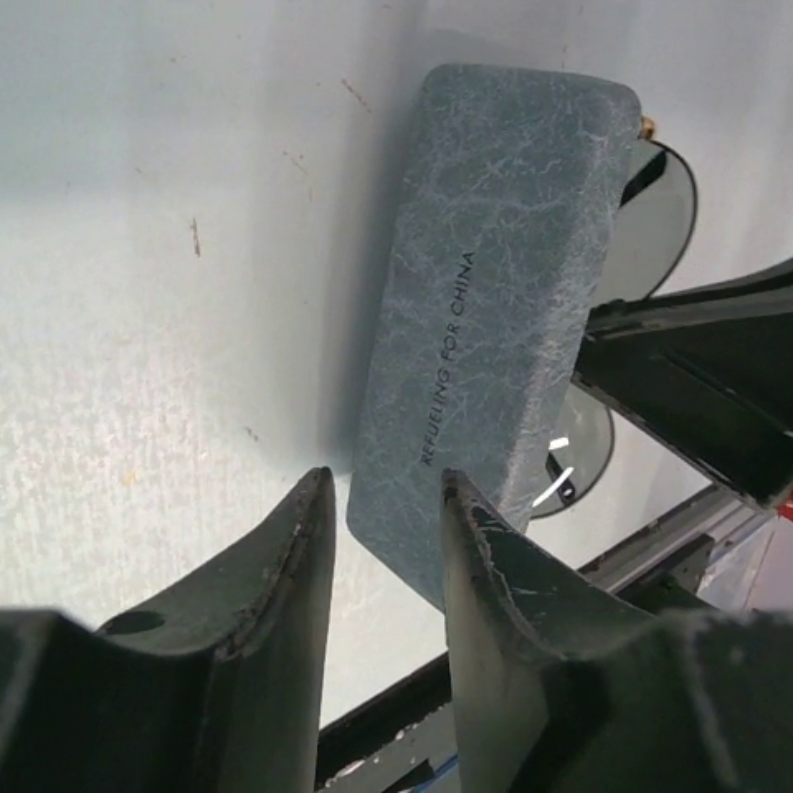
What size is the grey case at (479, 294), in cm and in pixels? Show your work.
Actual size: about 15.7 cm
Endpoints: (403, 578), (540, 71)
Size in the image = sqrt((540 - 403)^2 + (578 - 71)^2) = 525 px
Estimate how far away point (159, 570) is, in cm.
23.5
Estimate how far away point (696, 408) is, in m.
0.216
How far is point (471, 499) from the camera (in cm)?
12.2
